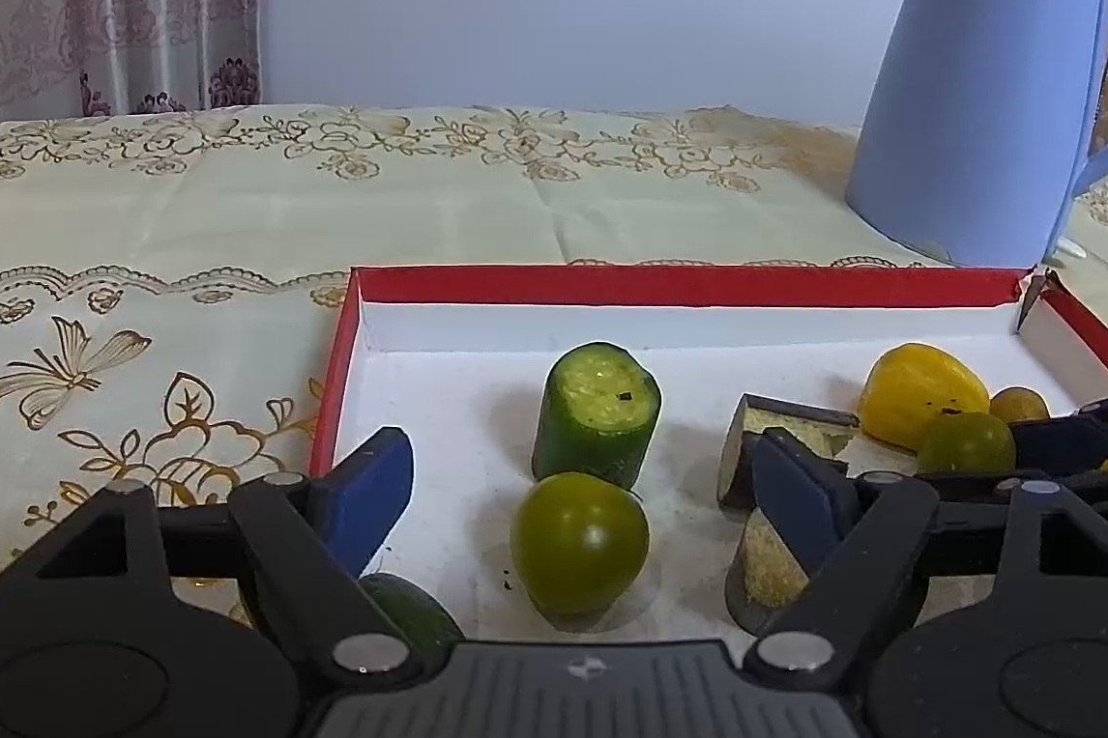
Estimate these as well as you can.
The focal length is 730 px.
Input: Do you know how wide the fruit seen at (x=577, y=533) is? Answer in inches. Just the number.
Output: 1.3
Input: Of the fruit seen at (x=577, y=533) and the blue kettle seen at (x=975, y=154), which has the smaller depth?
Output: fruit
